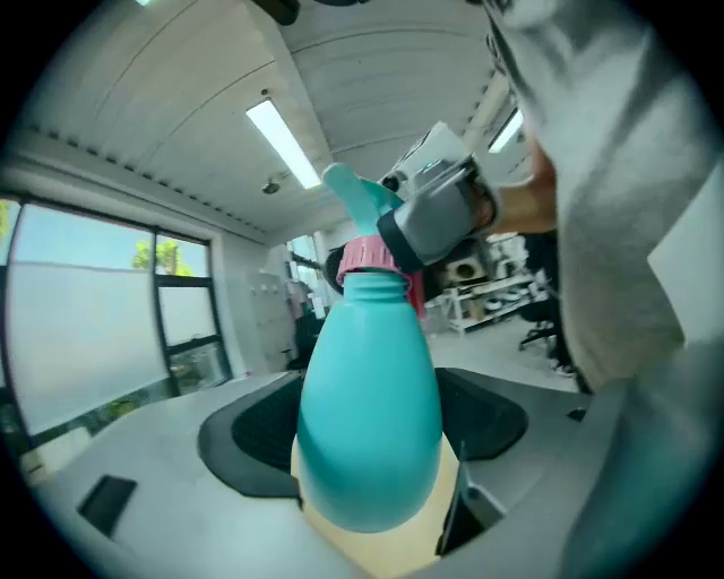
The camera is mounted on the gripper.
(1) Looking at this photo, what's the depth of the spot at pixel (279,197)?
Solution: about 229.8 cm
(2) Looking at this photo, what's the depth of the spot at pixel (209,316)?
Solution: about 197.4 cm
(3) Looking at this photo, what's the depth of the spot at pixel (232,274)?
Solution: about 227.1 cm
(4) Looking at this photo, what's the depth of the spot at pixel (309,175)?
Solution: about 163.4 cm
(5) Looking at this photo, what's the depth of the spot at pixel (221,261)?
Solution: about 209.8 cm
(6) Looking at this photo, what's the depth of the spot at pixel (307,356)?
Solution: about 244.9 cm
